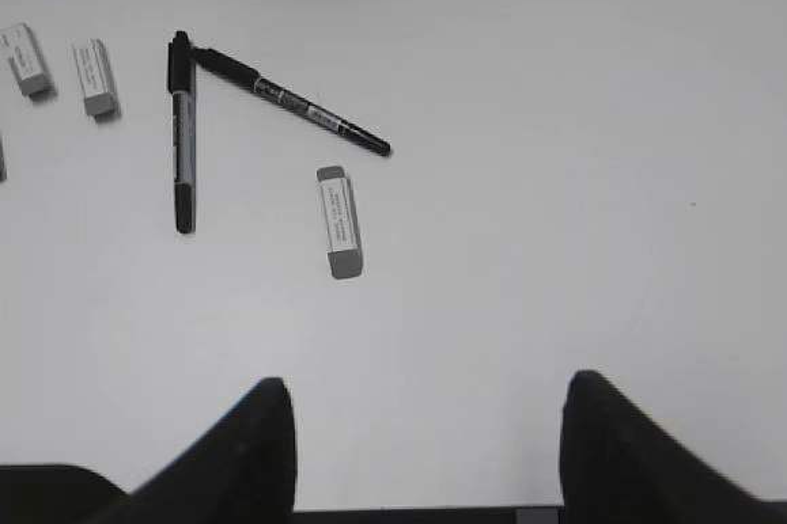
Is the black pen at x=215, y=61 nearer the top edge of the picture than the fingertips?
yes
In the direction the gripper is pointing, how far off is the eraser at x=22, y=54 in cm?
33.3 cm
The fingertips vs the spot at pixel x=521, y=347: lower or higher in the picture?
lower
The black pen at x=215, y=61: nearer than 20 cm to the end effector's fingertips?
no
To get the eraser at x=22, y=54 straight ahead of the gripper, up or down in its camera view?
up
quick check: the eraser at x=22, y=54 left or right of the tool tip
left
